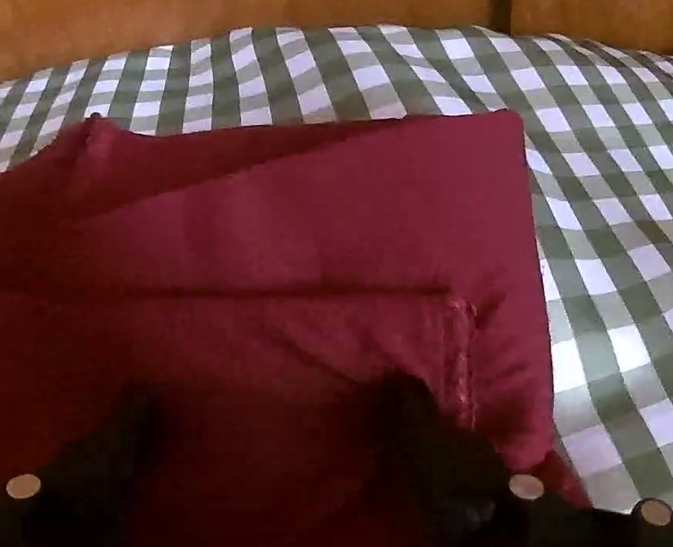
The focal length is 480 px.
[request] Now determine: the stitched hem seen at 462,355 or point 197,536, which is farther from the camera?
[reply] stitched hem seen at 462,355
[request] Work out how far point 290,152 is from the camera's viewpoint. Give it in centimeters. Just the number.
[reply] 15.4
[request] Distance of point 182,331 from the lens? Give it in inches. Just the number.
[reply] 4.5
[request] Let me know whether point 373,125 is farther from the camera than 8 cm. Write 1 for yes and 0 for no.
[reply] 1
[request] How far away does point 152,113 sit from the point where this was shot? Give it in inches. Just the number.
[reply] 8.8
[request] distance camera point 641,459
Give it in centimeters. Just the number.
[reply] 10.8
